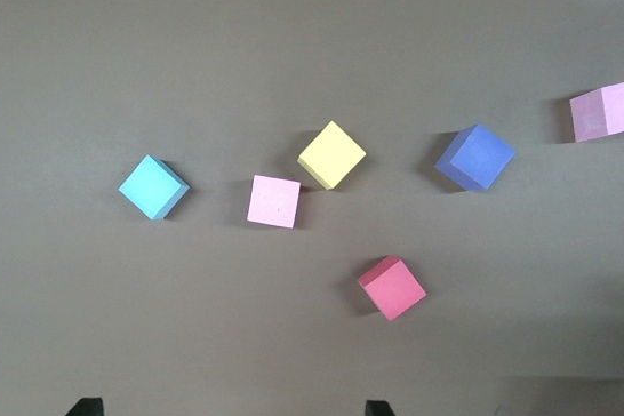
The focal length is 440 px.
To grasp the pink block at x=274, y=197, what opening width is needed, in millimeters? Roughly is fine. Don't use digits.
Sixty millimetres.
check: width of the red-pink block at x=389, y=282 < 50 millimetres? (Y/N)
N.
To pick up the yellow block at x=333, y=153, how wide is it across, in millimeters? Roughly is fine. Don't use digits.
Sixty-six millimetres.
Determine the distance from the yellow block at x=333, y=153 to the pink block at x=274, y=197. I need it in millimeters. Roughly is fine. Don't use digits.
Ninety-two millimetres.
